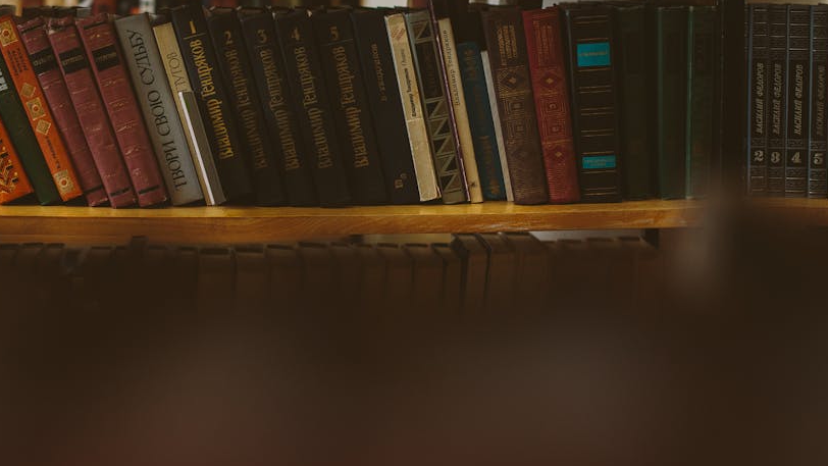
How far does the brown leather book at (122, 108) extend at its longest? Answer in metres. Just the number. Answer: 0.20
Taking depth into account, what's the distance between the tall book at (516, 103) and the red book at (553, 103)? Answer in metres. Just the number. Answer: 0.04
I need the length of the red book at (553, 103). Answer in metres. Just the number. Answer: 0.20
